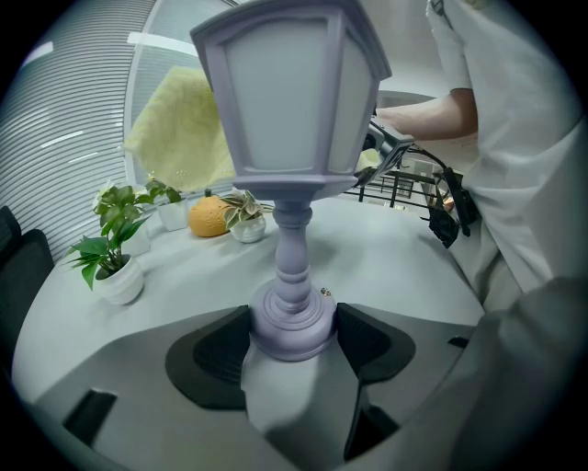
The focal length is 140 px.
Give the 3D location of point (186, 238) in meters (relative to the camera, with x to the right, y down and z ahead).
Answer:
(-0.222, 0.005, 0.246)

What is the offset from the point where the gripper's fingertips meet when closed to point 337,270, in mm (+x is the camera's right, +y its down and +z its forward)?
(48, -10, 59)

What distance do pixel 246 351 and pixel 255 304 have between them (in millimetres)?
38

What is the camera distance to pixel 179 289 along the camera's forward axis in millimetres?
131

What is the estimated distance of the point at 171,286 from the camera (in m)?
0.13

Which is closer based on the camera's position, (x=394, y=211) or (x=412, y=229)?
(x=412, y=229)

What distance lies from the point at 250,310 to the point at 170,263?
0.17 meters

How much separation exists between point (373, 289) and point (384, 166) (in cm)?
13.9

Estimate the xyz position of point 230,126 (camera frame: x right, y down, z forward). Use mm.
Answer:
(-18, -31, 31)

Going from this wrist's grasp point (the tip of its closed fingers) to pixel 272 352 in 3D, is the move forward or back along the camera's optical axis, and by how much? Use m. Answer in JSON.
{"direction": "back", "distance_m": 0.031}

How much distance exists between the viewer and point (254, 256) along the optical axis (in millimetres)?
198

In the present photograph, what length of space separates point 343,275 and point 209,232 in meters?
0.24

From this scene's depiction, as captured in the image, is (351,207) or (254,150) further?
(351,207)

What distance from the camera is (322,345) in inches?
3.25

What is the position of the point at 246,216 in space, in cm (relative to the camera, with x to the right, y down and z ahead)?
(-6.7, -2.8, 18.8)

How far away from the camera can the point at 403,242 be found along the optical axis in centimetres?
23.2

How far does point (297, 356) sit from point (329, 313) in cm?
4.0

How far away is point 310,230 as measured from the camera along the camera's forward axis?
11.03 inches

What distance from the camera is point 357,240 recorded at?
0.24 m

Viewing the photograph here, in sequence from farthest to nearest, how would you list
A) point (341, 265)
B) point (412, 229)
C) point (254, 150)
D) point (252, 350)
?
point (412, 229) → point (341, 265) → point (252, 350) → point (254, 150)

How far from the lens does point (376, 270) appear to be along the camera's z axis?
16.5cm

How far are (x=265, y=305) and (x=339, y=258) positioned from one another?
0.13m

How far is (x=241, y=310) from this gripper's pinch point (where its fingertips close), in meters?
0.05

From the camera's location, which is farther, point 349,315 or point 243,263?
point 243,263

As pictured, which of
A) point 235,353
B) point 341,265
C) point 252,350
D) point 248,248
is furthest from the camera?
point 248,248

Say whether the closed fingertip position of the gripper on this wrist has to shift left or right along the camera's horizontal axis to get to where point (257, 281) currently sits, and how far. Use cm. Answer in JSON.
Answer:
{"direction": "left", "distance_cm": 5.0}

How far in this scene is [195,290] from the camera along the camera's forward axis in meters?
0.13
